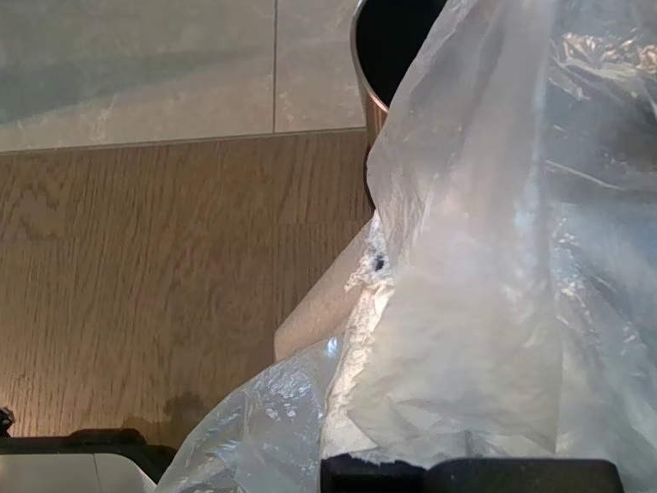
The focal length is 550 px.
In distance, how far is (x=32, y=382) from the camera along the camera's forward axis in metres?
0.743

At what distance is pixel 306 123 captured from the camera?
0.785m

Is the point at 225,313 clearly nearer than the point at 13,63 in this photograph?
Yes

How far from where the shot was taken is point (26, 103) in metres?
0.857

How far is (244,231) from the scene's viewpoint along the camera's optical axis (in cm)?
75.5

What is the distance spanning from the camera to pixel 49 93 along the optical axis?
857mm

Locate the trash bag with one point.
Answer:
(578, 260)

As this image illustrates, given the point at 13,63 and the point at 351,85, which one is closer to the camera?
the point at 351,85

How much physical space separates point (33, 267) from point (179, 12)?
0.428m

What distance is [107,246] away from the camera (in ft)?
2.549

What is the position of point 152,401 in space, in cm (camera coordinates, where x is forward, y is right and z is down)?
(71.4, -21.5, 19.0)

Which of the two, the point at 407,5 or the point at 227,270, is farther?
the point at 227,270

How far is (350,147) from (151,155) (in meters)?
0.280

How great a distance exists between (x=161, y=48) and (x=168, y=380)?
0.485 metres

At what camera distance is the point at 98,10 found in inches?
34.95

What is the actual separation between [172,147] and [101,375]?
31.6 cm

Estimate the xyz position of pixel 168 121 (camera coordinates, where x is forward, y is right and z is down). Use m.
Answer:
(0.816, -0.227, -0.179)

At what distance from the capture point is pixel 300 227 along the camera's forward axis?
745 millimetres
